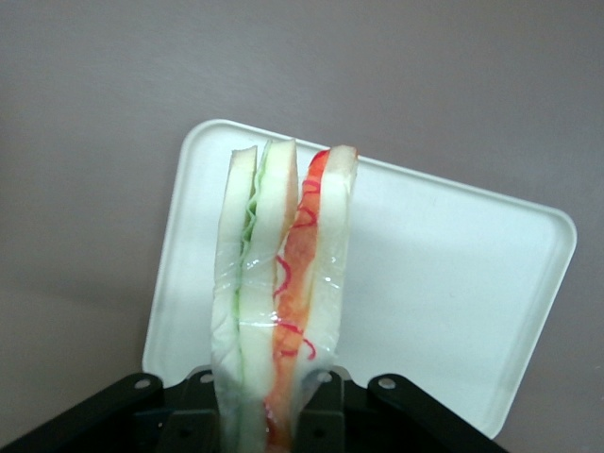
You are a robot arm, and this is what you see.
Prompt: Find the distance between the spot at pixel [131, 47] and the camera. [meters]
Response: About 0.302 meters.

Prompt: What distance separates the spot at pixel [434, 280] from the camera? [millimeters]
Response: About 361 millimeters.

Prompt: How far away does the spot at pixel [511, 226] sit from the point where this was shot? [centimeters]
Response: About 35.5 centimeters.

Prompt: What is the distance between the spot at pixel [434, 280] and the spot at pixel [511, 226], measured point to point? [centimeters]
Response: About 9.2 centimeters.

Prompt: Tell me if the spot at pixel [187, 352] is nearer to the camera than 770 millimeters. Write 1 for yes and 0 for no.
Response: 1

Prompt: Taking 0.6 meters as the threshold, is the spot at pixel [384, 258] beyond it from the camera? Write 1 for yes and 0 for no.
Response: 0

